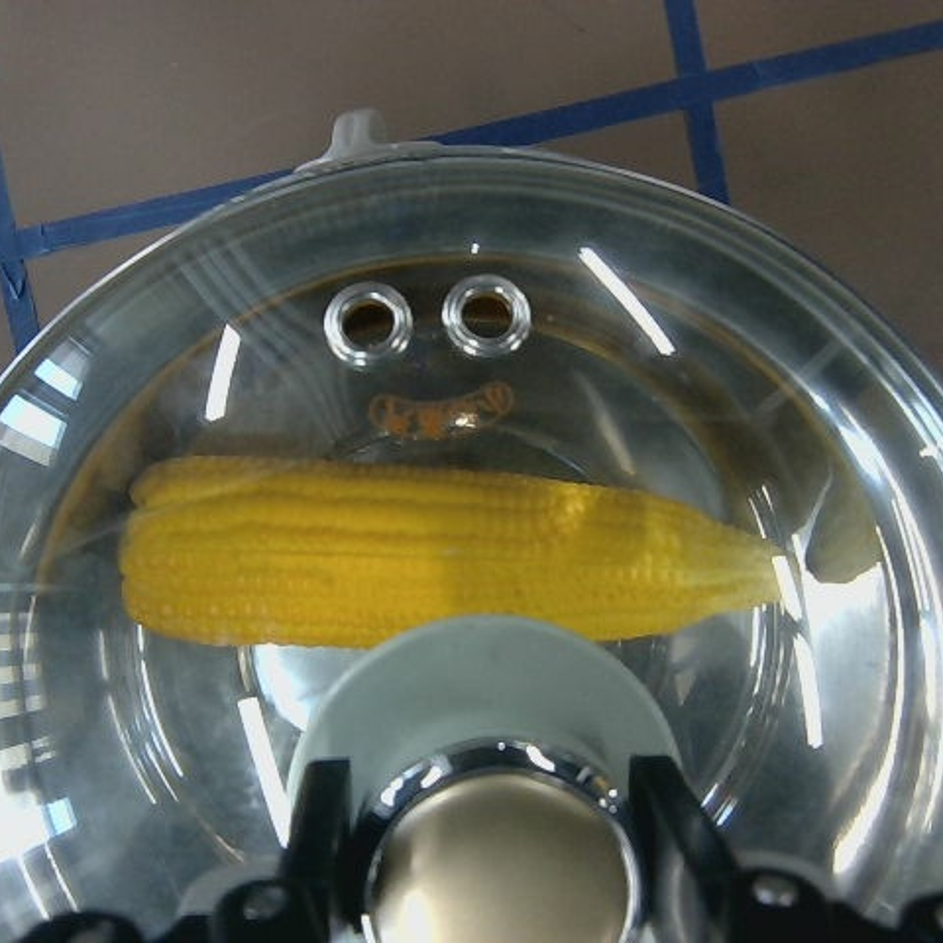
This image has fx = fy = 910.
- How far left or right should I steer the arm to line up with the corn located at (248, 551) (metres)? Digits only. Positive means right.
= -0.055
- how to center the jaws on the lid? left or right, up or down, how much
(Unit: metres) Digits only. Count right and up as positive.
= [-0.011, 0.101]
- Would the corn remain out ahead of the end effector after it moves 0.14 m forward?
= no
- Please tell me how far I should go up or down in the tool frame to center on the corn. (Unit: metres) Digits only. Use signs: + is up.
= 0.033
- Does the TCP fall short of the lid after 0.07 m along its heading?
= no
